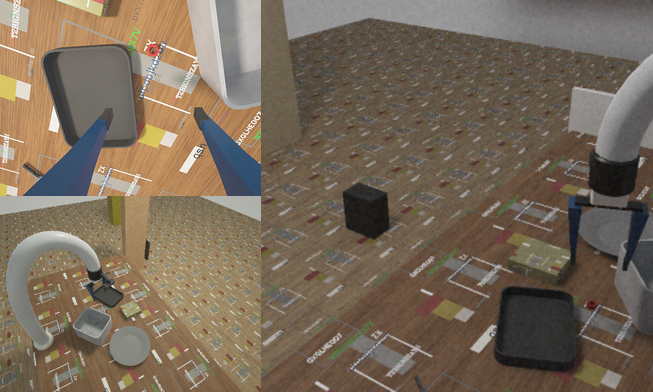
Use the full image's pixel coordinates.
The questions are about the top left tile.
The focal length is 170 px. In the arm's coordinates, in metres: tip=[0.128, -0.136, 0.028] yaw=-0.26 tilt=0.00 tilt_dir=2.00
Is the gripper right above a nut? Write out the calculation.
Nut: pixel (155, 52)
Spot straight below the gripper: (151, 74)
Error right in the picture ≈ 0.007 m
Error up in the picture ≈ 0.034 m
Picture right, in the arm's axes = (cos(yaw), sin(yaw)) = (cos(-0.26), sin(-0.26)) = (0.966, -0.257)
Picture up, in the arm's axes = (-sin(yaw), cos(yaw)) = (0.257, 0.966)
Move = error right * picture right + error up * picture up = 0.007 * (0.966, -0.257) + 0.034 * (0.257, 0.966) = (0.015, 0.031) m
Target = tip + move = (0.128, -0.136) + (0.015, 0.031) = (0.143, -0.105) m
Length of the move = sqrt(0.015^2 + 0.031^2) = 0.034 m
Lined up (within 0.02 m)? 0.034 >= 0.02, so no
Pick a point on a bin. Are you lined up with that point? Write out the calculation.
Bin: pixel (253, 42)
Spot straight below the gripper: (151, 74)
Error right in the picture ≈ 0.145 m
Error up in the picture ≈ 0.045 m
Picture right, in the arm's axes = (cos(yaw), sin(yaw)) = (cos(-0.26), sin(-0.26)) = (0.966, -0.257)
Picture up, in the arm's axes = (-sin(yaw), cos(yaw)) = (0.257, 0.966)
Move = error right * picture right + error up * picture up = 0.145 * (0.966, -0.257) + 0.045 * (0.257, 0.966) = (0.152, 0.006) m
Target = tip + move = (0.128, -0.136) + (0.152, 0.006) = (0.280, -0.130) m
Length of the move = sqrt(0.152^2 + 0.006^2) = 0.152 m
Lined up (within 0.02 m)? 0.152 >= 0.02, so no
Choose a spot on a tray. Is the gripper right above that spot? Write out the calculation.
Tray: pixel (92, 91)
Spot straight below the gripper: (151, 74)
Error right in the picture ≈ -0.095 m
Error up in the picture ≈ -0.027 m
Picture right, in the arm's axes = (cos(yaw), sin(yaw)) = (cos(-0.26), sin(-0.26)) = (0.966, -0.257)
Picture up, in the arm's axes = (-sin(yaw), cos(yaw)) = (0.257, 0.966)
Move = error right * picture right + error up * picture up = -0.095 * (0.966, -0.257) + (-0.027) * (0.257, 0.966) = (-0.099, -0.002) m
Target = tip + move = (0.128, -0.136) + (-0.099, -0.002) = (0.029, -0.138) m
Length of the move = sqrt((-0.099)^2 + (-0.002)^2) = 0.099 m
Lined up (within 0.02 m)? 0.099 >= 0.02, so no
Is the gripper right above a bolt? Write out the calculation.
Bolt: pixel (31, 171)
Spot straight below the gripper: (151, 74)
Error right in the picture ≈ -0.242 m
Error up in the picture ≈ -0.202 m
Picture right, in the arm's axes = (cos(yaw), sin(yaw)) = (cos(-0.26), sin(-0.26)) = (0.966, -0.257)
Picture up, in the arm's axes = (-sin(yaw), cos(yaw)) = (0.257, 0.966)
Move = error right * picture right + error up * picture up = -0.242 * (0.966, -0.257) + (-0.202) * (0.257, 0.966) = (-0.286, -0.133) m
Target = tip + move = (0.128, -0.136) + (-0.286, -0.133) = (-0.158, -0.269) m
Length of the move = sqrt((-0.286)^2 + (-0.133)^2) = 0.315 m
Lined up (within 0.02 m)? 0.315 >= 0.02, so no
